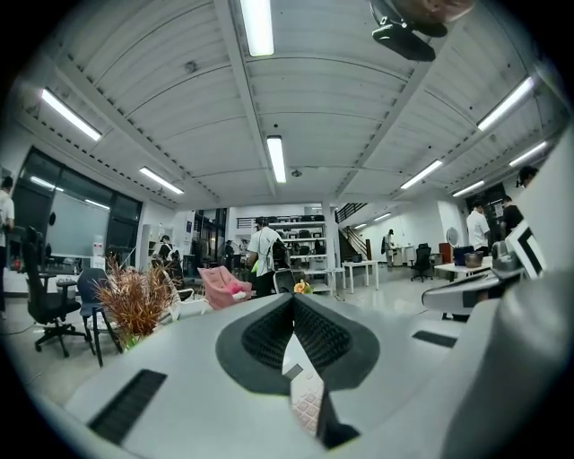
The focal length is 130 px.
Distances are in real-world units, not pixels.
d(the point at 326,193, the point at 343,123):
2.41 m
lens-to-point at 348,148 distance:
2.15 m
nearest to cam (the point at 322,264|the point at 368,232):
the point at 322,264
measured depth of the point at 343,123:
1.64 m
